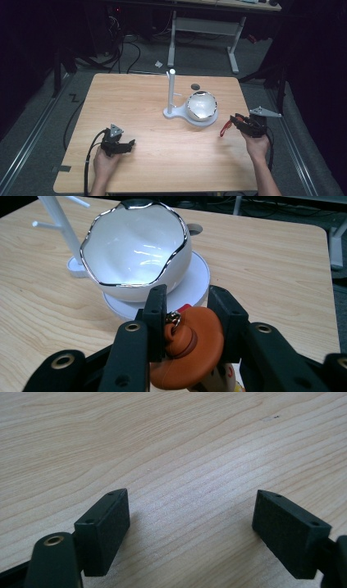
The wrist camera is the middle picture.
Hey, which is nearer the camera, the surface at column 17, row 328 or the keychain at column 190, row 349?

Should be the keychain at column 190, row 349.

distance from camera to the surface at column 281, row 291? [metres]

Looks like 0.257 metres.

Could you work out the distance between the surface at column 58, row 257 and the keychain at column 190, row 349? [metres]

Somewhere around 0.387 metres.

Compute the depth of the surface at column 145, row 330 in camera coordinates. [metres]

That's 0.067 metres.

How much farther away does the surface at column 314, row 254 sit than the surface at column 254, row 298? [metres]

It's 0.047 metres farther away.

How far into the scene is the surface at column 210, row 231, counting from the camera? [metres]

Its depth is about 0.370 metres.

